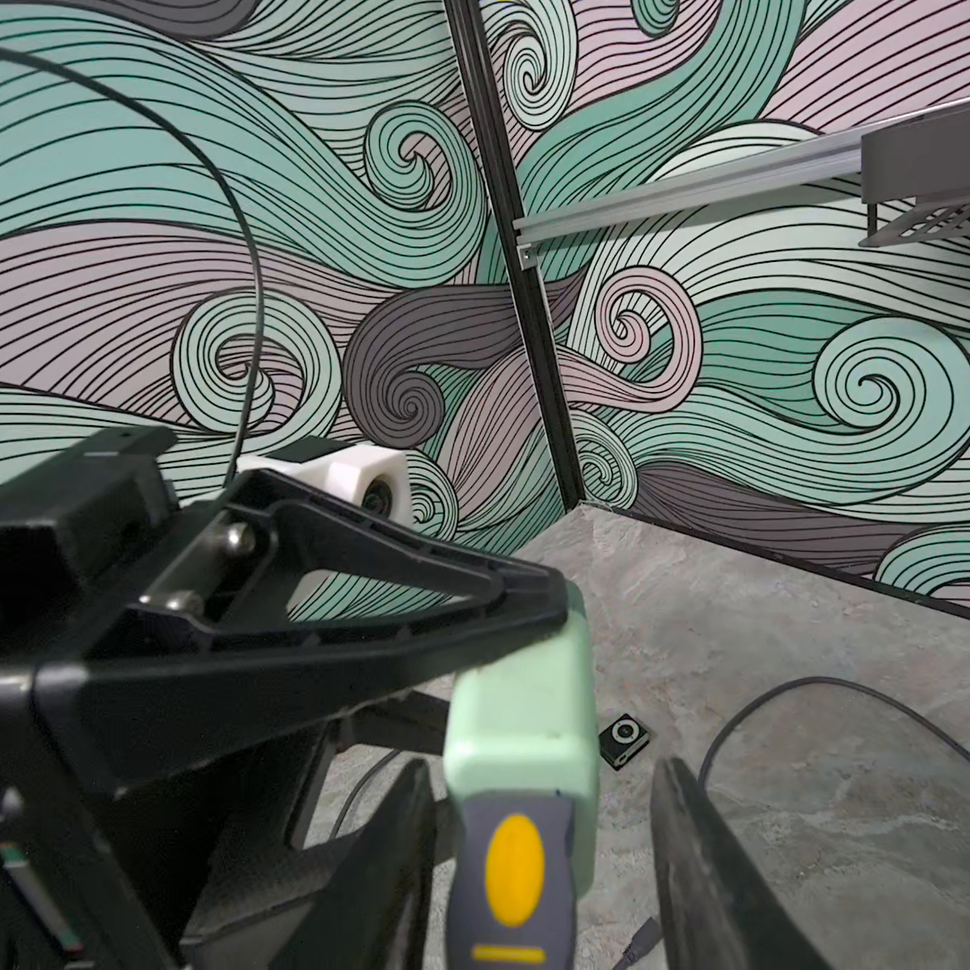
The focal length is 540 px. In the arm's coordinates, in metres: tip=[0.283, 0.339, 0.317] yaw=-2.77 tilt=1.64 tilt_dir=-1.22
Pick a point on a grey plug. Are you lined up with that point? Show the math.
Grey plug: pixel (519, 874)
Spot straight below the gripper: (534, 790)
Offset right in the picture ≈ 0.001 m
Offset up in the picture ≈ -0.021 m
Picture right, in the arm's axes = (cos(yaw), sin(yaw)) = (cos(-2.77), sin(-2.77)) = (-0.932, -0.363)
Picture up, in the arm's axes = (-sin(yaw), cos(yaw)) = (0.363, -0.932)
Move = offset right × picture right + offset up × picture up = 0.001 × (-0.932, -0.363) + (-0.021) × (0.363, -0.932) = (-0.009, 0.019) m
Target = tip + move = (0.283, 0.339) + (-0.009, 0.019) = (0.274, 0.358) m
Length of the move = √((-0.009)² + 0.019²) = 0.021 m
Lined up (within 0.02 m)? 0.021 ≥ 0.02, so no
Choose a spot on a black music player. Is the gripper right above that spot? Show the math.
Black music player: pixel (621, 739)
Spot straight below the gripper: (534, 790)
Offset right in the picture ≈ 0.012 m
Offset up in the picture ≈ 0.286 m
Picture right, in the arm's axes = (cos(yaw), sin(yaw)) = (cos(-2.77), sin(-2.77)) = (-0.932, -0.363)
Picture up, in the arm's axes = (-sin(yaw), cos(yaw)) = (0.363, -0.932)
Move = offset right × picture right + offset up × picture up = 0.012 × (-0.932, -0.363) + 0.286 × (0.363, -0.932) = (0.093, -0.271) m
Target = tip + move = (0.283, 0.339) + (0.093, -0.271) = (0.376, 0.068) m
Length of the move = √(0.093² + (-0.271)²) = 0.287 m
Lined up (within 0.02 m)? 0.287 ≥ 0.02, so no
